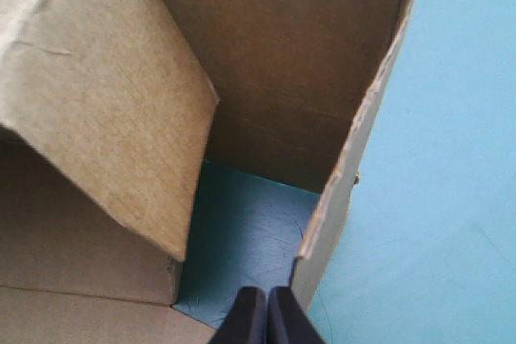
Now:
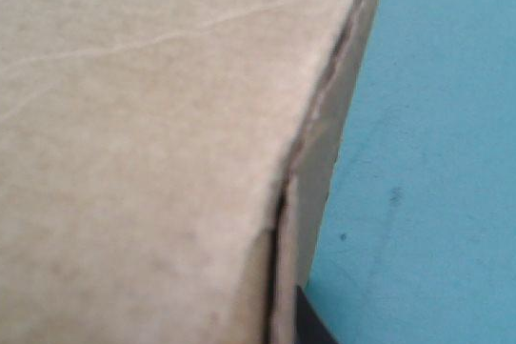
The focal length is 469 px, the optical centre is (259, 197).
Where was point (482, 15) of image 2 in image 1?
out of view
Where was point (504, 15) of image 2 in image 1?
out of view
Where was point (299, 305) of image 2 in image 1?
on the gripper
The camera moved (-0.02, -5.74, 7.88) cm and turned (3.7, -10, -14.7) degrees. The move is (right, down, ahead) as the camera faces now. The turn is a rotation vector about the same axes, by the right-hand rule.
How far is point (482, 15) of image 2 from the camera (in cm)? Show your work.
In image 1: out of view, so can't triangulate
Estimated depth ≈ 29.5 cm
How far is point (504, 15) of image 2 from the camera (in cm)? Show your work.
In image 1: out of view, so can't triangulate
Estimated depth ≈ 29.3 cm
